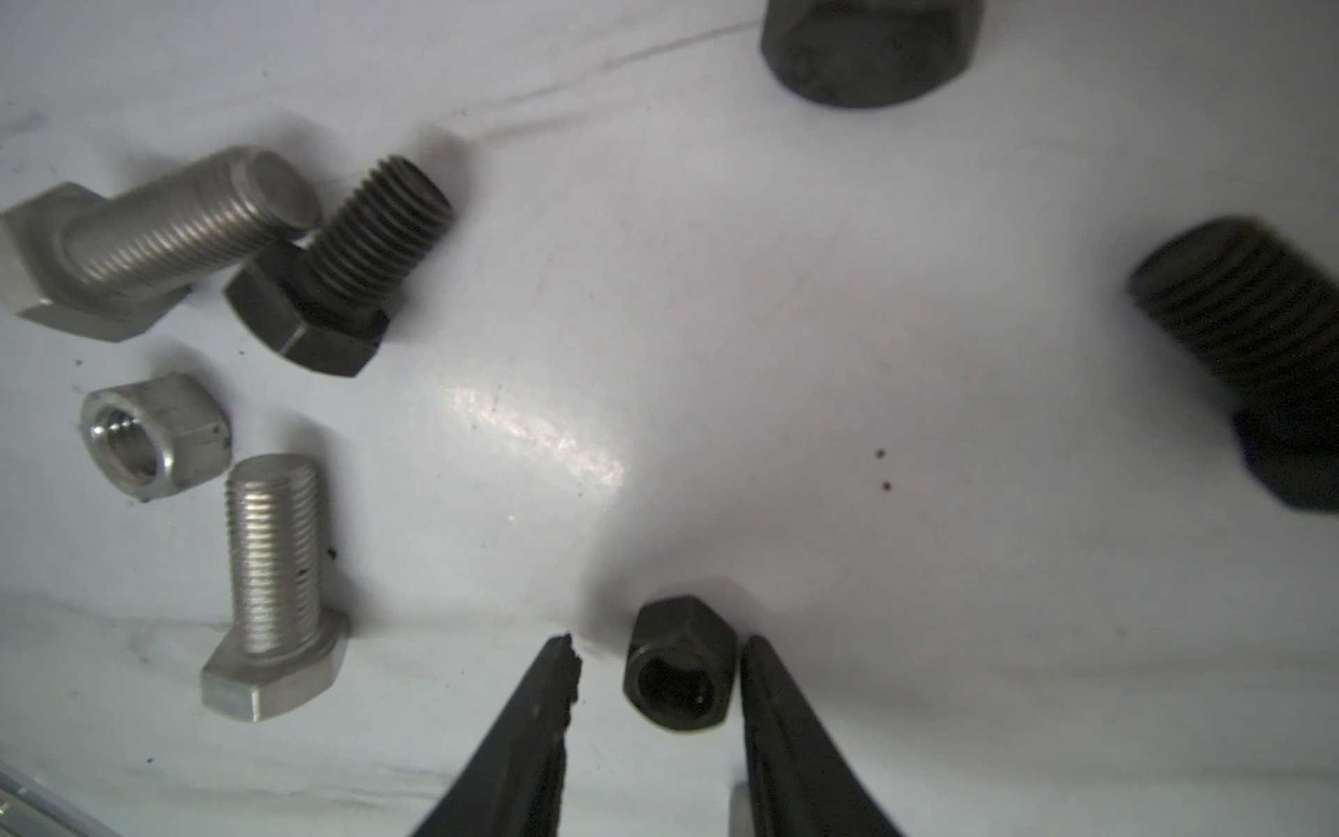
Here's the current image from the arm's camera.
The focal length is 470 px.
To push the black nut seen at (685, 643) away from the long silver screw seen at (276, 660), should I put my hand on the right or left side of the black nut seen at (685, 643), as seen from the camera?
left

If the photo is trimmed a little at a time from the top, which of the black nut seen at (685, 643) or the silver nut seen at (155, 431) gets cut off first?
the silver nut

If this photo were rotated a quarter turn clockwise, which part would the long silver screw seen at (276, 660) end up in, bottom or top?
top

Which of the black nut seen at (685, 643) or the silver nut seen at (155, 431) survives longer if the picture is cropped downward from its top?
the black nut

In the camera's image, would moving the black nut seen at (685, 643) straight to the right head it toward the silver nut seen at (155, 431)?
no

